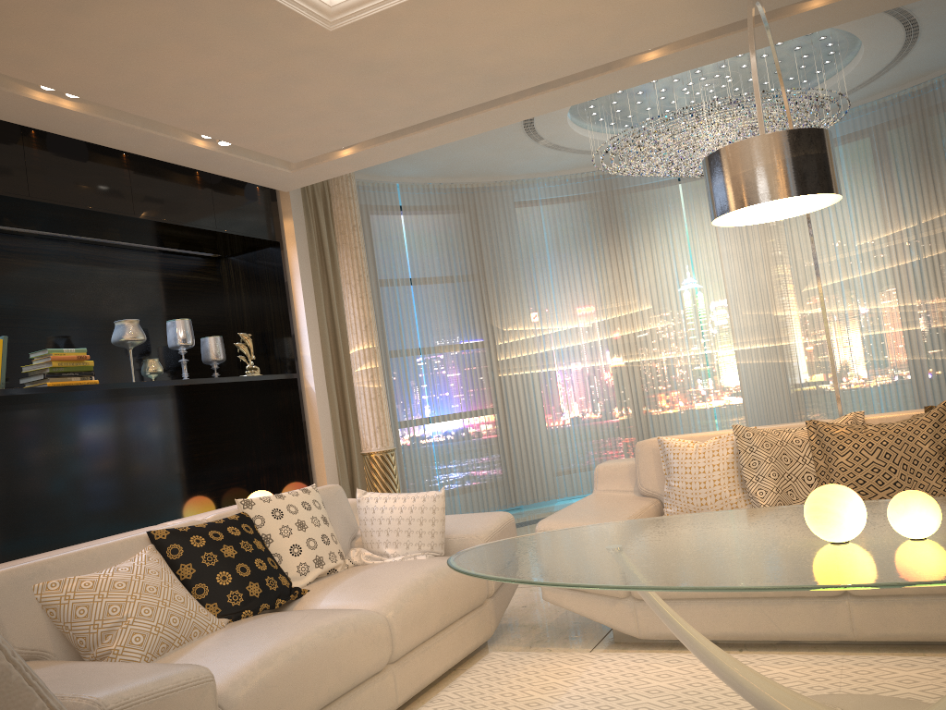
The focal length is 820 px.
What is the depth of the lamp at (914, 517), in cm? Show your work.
Opposite edges: (886, 514), (942, 514)
Physical size ~ 13.3 cm
Apparent size = 942 - 886 = 56 px
Depth = focal length * physical size / apparent size = 820 * 13.3 / 56 = 194.8 cm
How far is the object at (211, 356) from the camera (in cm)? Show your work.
Opposite edges: (211, 336), (216, 377)
Physical size ~ 27.5 cm
Apparent size = sqrt((216 - 211)**2 + (377 - 336)**2) = 41 px
Depth = focal length * physical size / apparent size = 820 * 27.5 / 41 = 550.0 cm
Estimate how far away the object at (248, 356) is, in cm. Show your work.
Opposite edges: (240, 332), (251, 375)
Physical size ~ 28.9 cm
Apparent size = sqrt((251 - 240)**2 + (375 - 332)**2) = 44 px
Depth = focal length * physical size / apparent size = 820 * 28.9 / 44 = 538.6 cm
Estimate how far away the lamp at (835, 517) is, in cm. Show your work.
Opposite edges: (803, 514), (867, 514)
Physical size ~ 15.8 cm
Apparent size = 867 - 803 = 64 px
Depth = focal length * physical size / apparent size = 820 * 15.8 / 64 = 202.4 cm
